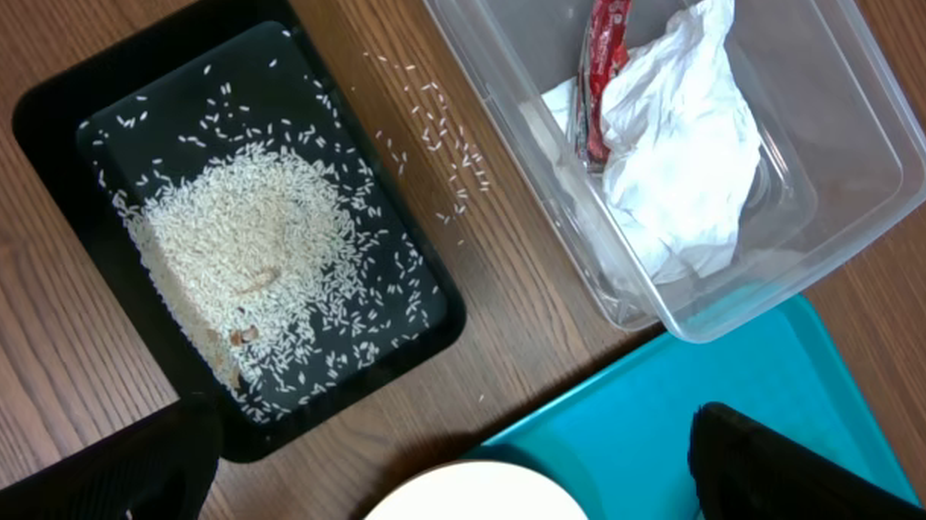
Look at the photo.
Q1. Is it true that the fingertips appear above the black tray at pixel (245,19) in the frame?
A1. no

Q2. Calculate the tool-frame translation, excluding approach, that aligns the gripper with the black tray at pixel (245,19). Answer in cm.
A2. 14.5cm to the left, then 6.5cm up

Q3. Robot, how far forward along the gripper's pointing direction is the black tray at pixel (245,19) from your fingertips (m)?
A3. 0.297m

